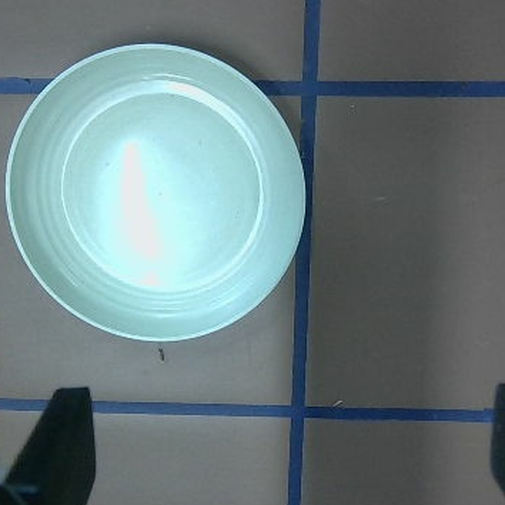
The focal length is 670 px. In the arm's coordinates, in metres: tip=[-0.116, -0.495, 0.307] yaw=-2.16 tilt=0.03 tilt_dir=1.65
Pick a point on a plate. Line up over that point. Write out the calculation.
Plate: at (154, 183)
Where the gripper would land: (281, 199)
Offset right in the image ≈ -0.086 m
Offset up in the image ≈ 0.011 m
Image right, in the arm's axes = (cos(yaw), sin(yaw)) = (cos(-2.16), sin(-2.16)) = (-0.556, -0.831)
Image up, in the arm's axes = (-sin(yaw), cos(yaw)) = (0.831, -0.556)
Move = offset right * image right + offset up * image up = -0.086 * (-0.556, -0.831) + 0.011 * (0.831, -0.556) = (0.057, 0.065) m
New position = tip + move = (-0.116, -0.495) + (0.057, 0.065) = (-0.059, -0.430) m
Length of the move = sqrt(0.057^2 + 0.065^2) = 0.086 m
Lined up before the move (within 0.02 m)? 0.086 >= 0.02, so no
